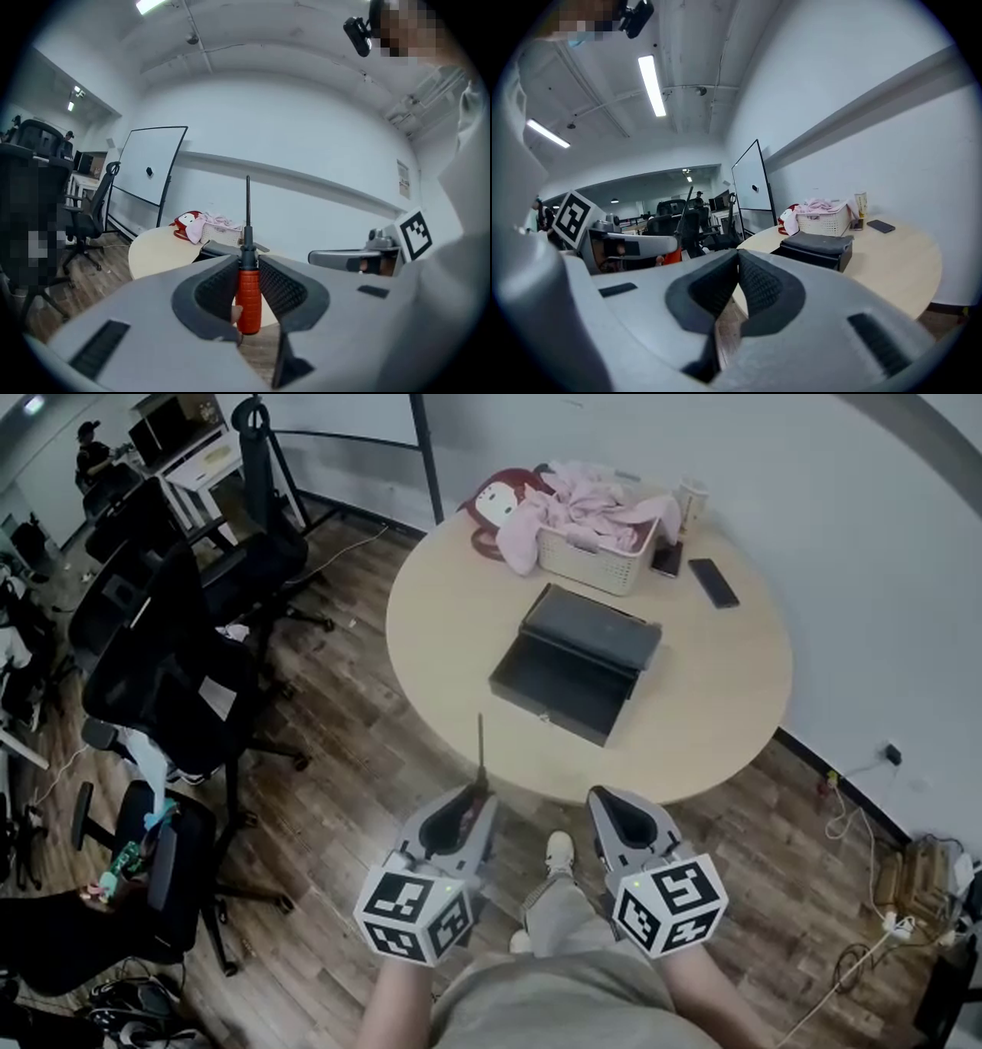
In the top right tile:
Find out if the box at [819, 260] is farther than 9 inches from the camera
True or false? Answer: true
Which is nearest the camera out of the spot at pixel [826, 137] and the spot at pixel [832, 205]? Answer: For the spot at pixel [826, 137] versus the spot at pixel [832, 205], closer to the camera is the spot at pixel [832, 205].
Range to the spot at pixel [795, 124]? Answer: From the viewpoint of this photo, the spot at pixel [795, 124] is 35.5 inches away.
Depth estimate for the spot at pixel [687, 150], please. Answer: The spot at pixel [687, 150] has a depth from the camera of 118.1 inches.
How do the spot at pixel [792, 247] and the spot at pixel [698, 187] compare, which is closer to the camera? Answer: Between the spot at pixel [792, 247] and the spot at pixel [698, 187], the one that comes first in depth is the spot at pixel [792, 247].
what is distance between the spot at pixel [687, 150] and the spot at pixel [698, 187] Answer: The real-world distance between the spot at pixel [687, 150] and the spot at pixel [698, 187] is approximately 70.5 inches.
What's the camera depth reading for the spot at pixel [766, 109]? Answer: The spot at pixel [766, 109] is at a depth of 48.8 inches.
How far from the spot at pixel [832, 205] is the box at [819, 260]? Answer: The distance separating the box at [819, 260] and the spot at pixel [832, 205] is roughly 17.9 inches.
